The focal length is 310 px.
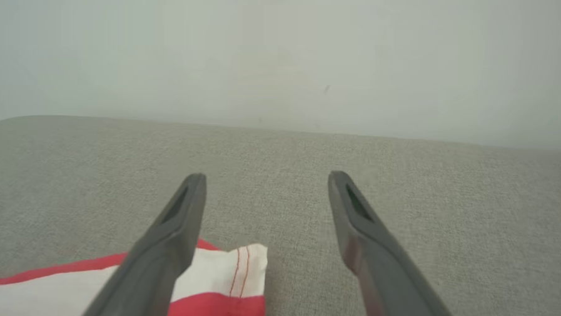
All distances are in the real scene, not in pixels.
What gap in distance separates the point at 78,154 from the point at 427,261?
0.367 meters

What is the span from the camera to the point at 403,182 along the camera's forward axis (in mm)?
281

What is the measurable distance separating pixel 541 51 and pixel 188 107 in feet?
1.770

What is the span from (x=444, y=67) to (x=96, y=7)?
21.91 inches

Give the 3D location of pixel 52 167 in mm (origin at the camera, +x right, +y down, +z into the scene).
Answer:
(-246, 10, 326)

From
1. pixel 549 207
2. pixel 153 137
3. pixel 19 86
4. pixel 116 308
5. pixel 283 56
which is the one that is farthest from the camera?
pixel 19 86

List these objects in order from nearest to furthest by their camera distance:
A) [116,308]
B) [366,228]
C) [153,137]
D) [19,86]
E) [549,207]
[116,308] → [366,228] → [549,207] → [153,137] → [19,86]

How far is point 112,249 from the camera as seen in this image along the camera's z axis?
8.60 inches

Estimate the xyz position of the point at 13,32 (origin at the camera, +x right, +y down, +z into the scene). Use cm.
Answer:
(-51.1, -24.2, 57.9)

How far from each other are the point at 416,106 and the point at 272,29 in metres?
0.246

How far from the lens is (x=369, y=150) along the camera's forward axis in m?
0.336

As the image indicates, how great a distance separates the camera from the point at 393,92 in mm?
470

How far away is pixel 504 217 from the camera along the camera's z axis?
0.768ft

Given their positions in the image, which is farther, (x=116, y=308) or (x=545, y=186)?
(x=545, y=186)

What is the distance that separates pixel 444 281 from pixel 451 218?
2.48 inches

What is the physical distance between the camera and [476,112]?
453 millimetres

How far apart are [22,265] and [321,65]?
1.391 feet

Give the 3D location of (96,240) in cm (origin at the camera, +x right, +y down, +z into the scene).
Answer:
(-13.9, 6.2, 22.6)

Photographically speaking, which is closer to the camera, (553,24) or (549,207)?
(549,207)

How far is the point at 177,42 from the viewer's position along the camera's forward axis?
0.514 metres

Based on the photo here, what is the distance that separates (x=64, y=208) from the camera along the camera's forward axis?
26.2 centimetres

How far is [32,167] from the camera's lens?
1.080 feet

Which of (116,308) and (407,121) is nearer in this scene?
(116,308)
